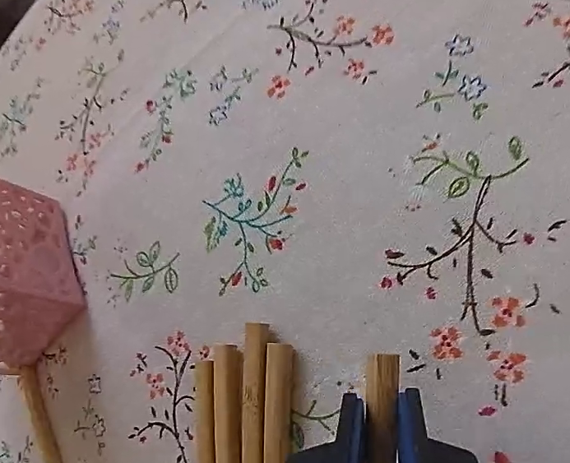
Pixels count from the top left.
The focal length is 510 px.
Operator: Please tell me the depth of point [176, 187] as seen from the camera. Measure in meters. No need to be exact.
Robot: 0.21 m
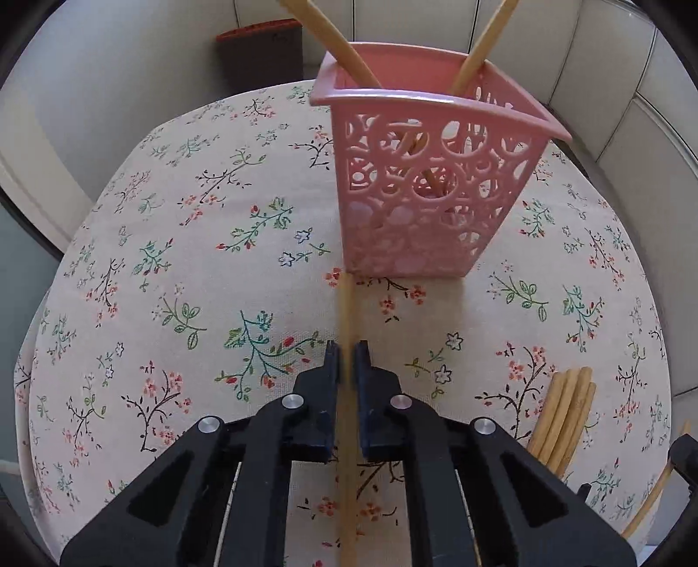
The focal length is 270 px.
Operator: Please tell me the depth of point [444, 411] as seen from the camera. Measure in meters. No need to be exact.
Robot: 0.11 m
